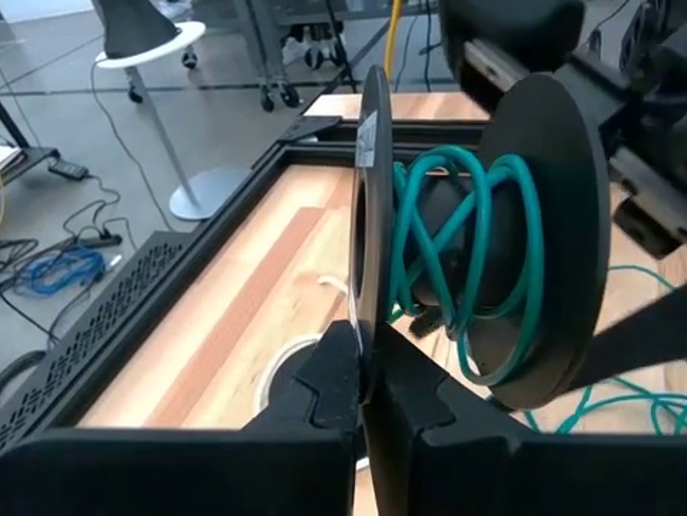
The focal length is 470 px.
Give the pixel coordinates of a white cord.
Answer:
(282,376)

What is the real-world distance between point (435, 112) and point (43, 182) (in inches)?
96.74

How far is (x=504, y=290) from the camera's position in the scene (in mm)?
120

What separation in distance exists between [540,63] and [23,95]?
4.22 m

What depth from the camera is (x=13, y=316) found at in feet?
5.24

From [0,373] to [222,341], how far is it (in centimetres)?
147.0

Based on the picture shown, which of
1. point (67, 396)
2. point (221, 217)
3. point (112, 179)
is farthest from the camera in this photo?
point (112, 179)

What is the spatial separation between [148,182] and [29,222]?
573mm

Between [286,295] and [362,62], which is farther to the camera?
[362,62]

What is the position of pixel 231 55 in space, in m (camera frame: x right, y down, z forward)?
(-0.820, -1.472, 3.328)

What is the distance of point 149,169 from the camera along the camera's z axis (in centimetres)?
221.8

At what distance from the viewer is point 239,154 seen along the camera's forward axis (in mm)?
2166

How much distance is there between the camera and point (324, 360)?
0.268ft

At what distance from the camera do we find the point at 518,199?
0.12 meters

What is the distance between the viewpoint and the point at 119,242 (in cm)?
178.9

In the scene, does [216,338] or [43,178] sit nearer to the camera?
[216,338]

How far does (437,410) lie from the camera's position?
0.06 m

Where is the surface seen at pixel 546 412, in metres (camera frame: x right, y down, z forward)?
(0.118, 0.090, 0.276)
